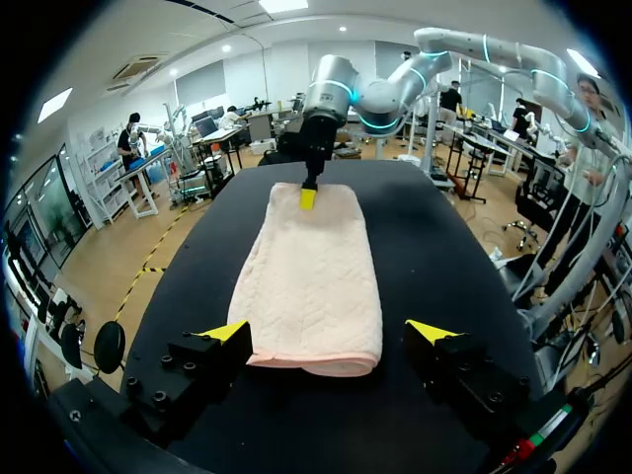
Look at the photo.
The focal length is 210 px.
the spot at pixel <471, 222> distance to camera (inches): 60.8
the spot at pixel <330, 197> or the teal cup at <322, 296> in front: No teal cup visible
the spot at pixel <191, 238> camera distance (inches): 16.6
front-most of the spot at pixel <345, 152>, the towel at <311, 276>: towel at <311, 276>
